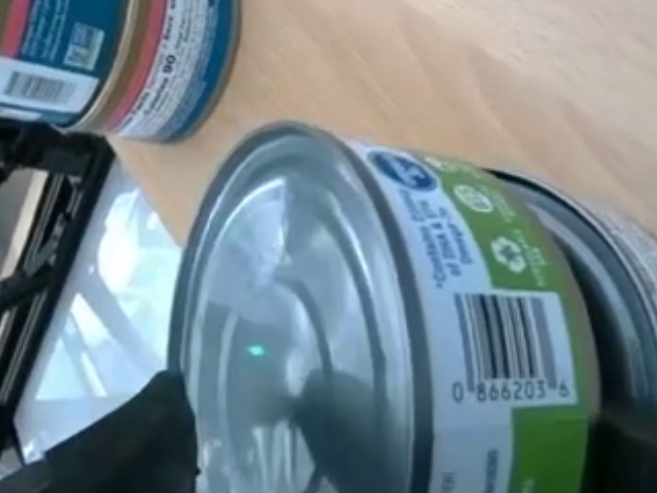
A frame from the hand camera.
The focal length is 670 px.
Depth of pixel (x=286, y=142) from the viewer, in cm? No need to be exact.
Looks like 10 cm.
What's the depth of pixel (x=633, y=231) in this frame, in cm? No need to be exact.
Approximately 12 cm.
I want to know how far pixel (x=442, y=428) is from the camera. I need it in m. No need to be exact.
It's 0.07 m away.
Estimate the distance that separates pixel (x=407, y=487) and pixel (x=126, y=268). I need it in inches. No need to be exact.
It's about 22 in.
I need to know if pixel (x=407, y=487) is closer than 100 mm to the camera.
Yep.
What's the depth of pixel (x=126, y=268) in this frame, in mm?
Somewhere near 586 mm.
